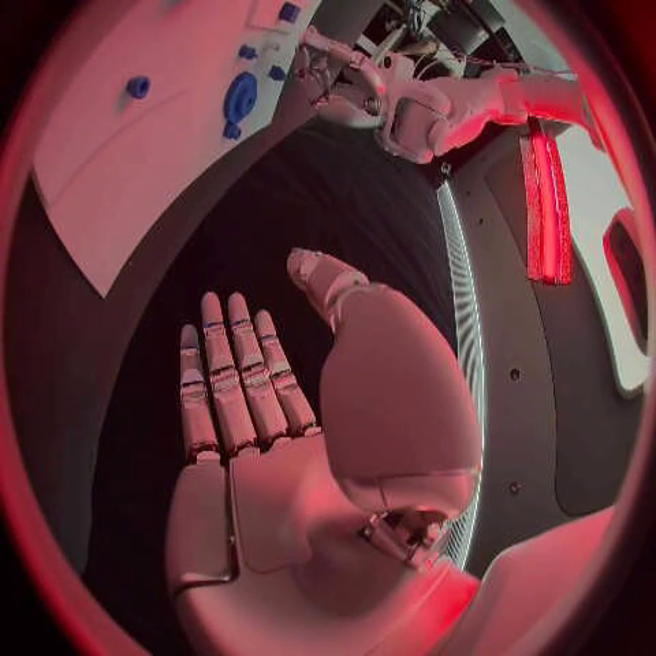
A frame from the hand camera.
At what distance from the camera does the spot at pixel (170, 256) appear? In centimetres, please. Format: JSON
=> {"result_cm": 22.2}
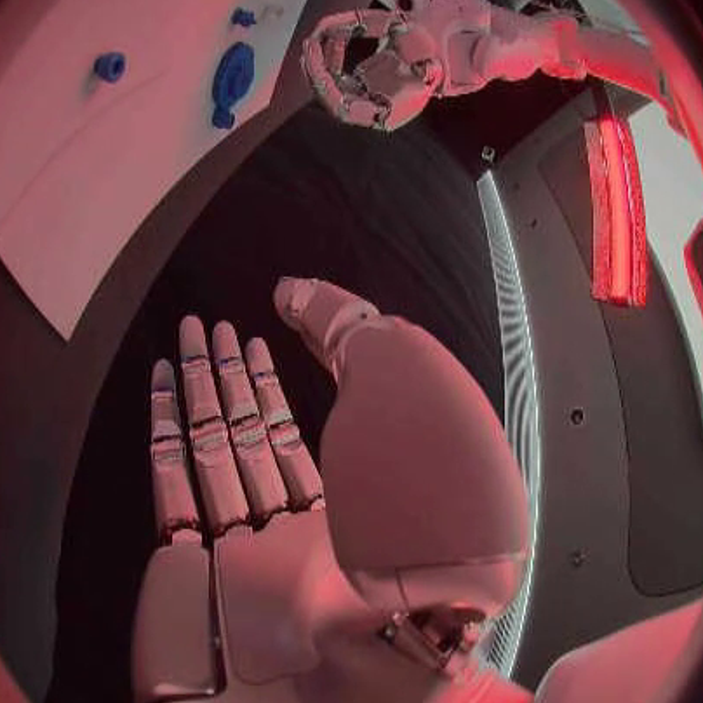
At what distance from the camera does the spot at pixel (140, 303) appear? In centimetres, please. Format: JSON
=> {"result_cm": 21.5}
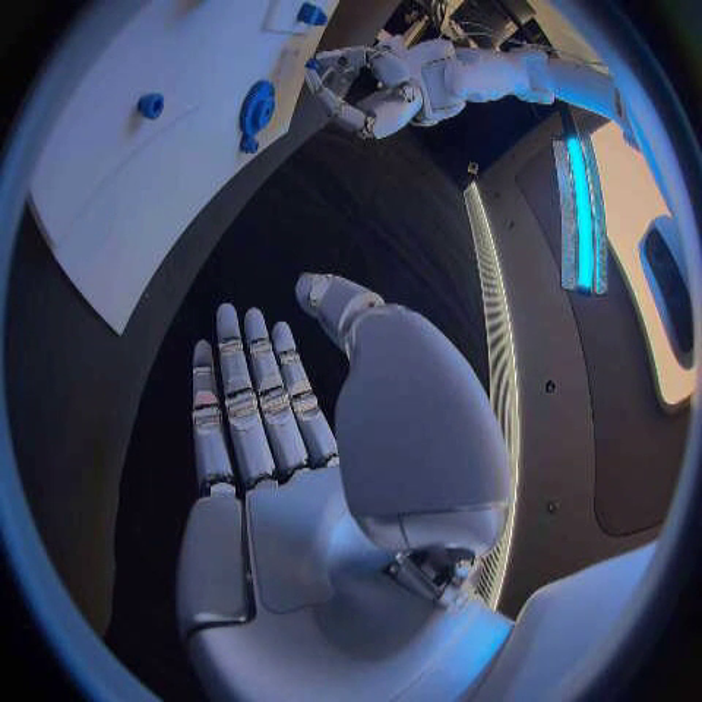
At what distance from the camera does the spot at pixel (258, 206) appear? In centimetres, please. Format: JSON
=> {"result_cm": 33.7}
